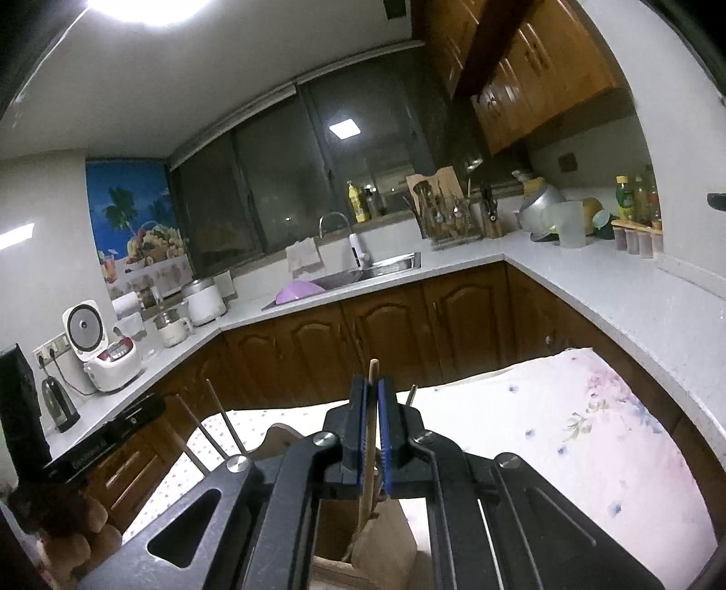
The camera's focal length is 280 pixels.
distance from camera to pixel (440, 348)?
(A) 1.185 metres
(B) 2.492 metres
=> A
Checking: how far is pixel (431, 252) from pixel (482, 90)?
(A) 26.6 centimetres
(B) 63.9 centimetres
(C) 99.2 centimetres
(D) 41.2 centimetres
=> C
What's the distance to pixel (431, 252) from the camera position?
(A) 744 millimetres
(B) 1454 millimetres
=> B
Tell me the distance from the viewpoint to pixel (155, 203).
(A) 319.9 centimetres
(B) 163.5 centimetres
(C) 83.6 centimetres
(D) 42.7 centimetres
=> B
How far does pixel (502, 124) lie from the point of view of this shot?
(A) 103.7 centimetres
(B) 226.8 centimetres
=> A
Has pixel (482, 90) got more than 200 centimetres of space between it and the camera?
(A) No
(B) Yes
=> A
